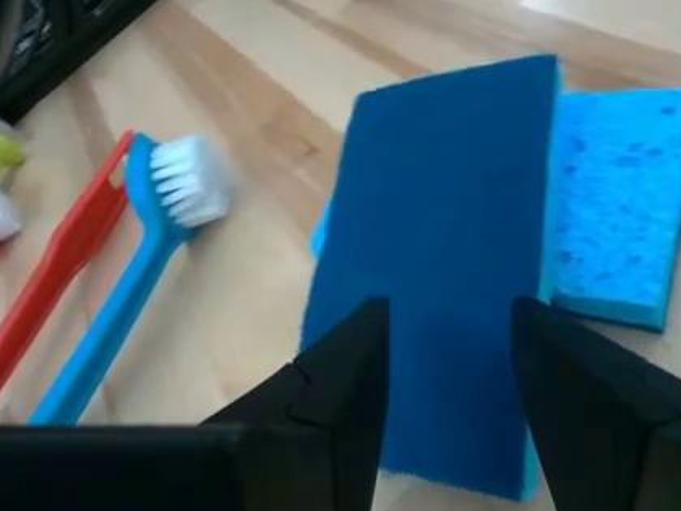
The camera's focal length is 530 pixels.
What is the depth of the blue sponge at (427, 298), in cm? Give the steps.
Real size ~ 10.4 cm
Opposite edges: (413, 474), (446, 75)
Apparent size = sqrt((446 - 413)**2 + (474 - 75)**2) = 400 px
Distance from the camera = focal length * real size / apparent size = 530 * 10.4 / 400 = 13.8 cm
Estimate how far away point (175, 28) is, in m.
0.372
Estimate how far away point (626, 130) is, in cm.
13.4
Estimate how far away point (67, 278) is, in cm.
23.4
